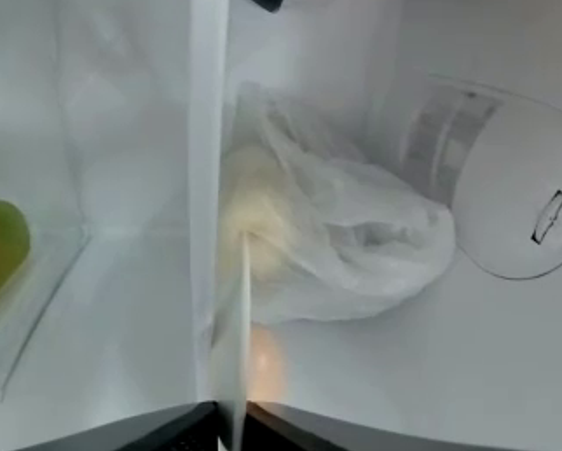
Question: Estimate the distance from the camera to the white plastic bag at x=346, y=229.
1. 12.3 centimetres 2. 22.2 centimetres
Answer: 2

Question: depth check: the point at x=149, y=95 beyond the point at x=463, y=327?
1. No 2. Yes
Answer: 2

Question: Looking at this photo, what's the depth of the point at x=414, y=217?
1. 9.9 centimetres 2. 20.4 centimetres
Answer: 2

